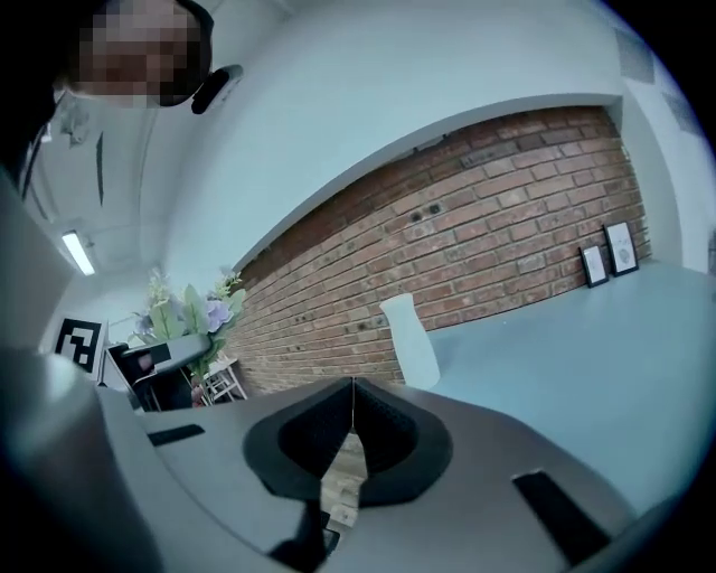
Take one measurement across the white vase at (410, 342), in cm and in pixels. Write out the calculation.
Real span ≈ 8.5 cm
Opposite edges: (393, 348), (427, 337)
Apparent span = √((427 - 393)² + (348 - 337)²) = 36 px
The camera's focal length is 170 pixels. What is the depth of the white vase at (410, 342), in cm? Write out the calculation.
Distance from the camera = focal length · real span / apparent span = 170 · 8.5 / 36 = 40.1 cm
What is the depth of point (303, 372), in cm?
107.8
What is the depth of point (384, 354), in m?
0.775
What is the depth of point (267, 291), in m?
1.017
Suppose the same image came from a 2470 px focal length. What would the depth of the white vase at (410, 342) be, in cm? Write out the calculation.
Distance from the camera = focal length · real span / apparent span = 2470 · 8.5 / 36 = 583.2 cm
